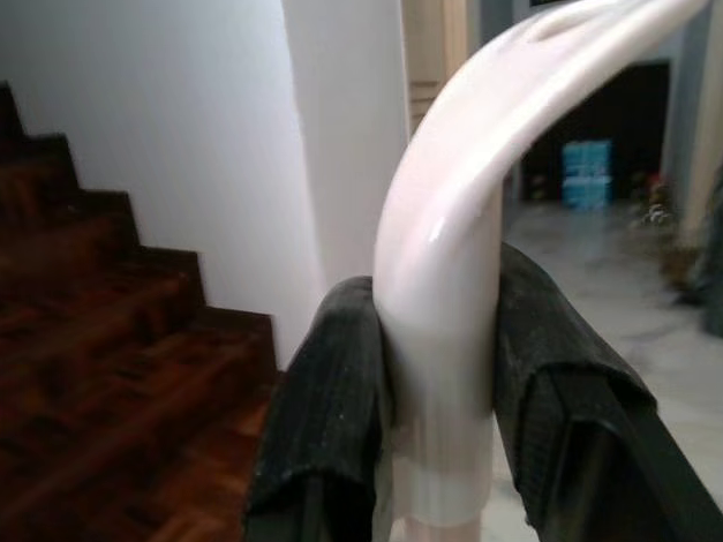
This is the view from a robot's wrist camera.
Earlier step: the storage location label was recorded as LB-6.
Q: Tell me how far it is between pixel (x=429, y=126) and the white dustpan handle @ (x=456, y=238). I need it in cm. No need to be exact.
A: Approximately 2 cm.
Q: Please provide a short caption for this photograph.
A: Gripper holding a curved white handle
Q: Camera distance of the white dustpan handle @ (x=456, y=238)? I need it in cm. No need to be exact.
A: Approximately 6 cm.
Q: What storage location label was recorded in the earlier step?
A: LB-6
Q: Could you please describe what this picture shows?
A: A dark two-fingered gripper holds a glossy, curved white object indoors, with dark wooden stairs to the left and a pale floor to the right.
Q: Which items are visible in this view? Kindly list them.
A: Curved white object, black gripper fingers, wooden stairs, white wall, pale floor, blue object
